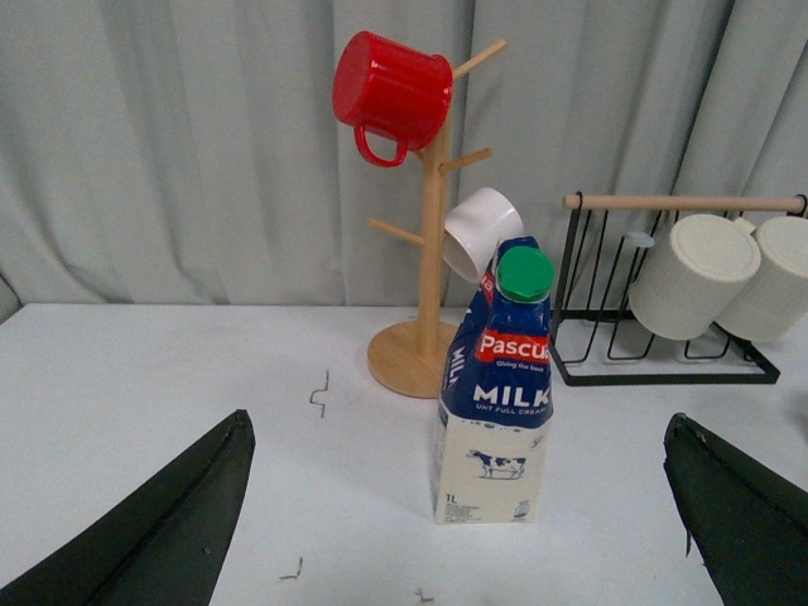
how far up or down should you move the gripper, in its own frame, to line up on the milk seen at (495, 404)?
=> Down: 12.7 centimetres
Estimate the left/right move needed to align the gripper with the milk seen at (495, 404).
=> Right: 4.5 centimetres
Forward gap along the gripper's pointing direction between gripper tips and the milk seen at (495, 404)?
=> 15.3 centimetres
